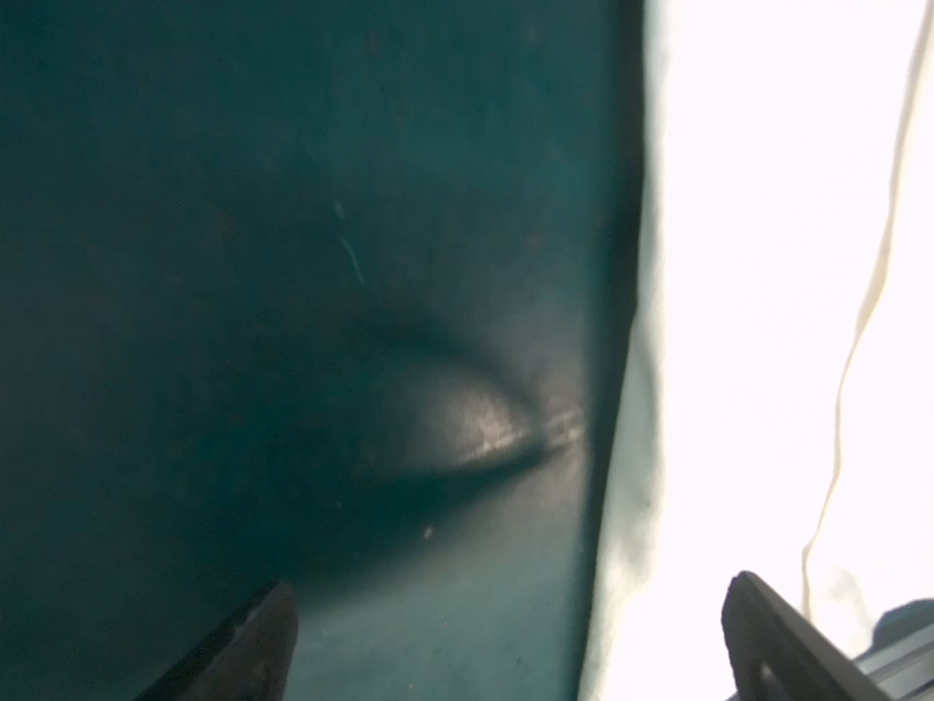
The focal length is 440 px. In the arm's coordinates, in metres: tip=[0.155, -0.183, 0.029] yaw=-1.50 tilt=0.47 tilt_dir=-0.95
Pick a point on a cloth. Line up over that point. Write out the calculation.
Cloth: at (771, 250)
Going straight down, the gripper lands at: (465, 519)
Error right in the picture ≈ 0.089 m
Error up in the picture ≈ 0.061 m
Picture right, in the arm's axes = (cos(yaw), sin(yaw)) = (cos(-1.50), sin(-1.50)) = (0.071, -0.997)
Picture up, in the arm's axes = (-sin(yaw), cos(yaw)) = (0.997, 0.071)
Move = error right × picture right + error up × picture up = 0.089 × (0.071, -0.997) + 0.061 × (0.997, 0.071) = (0.067, -0.084) m
Goal = tip + move = (0.155, -0.183) + (0.067, -0.084) = (0.222, -0.267) m
Length of the move = √(0.067² + (-0.084)²) = 0.107 m
Lined up already (within 0.02 m)? 0.107 ≥ 0.02, so no
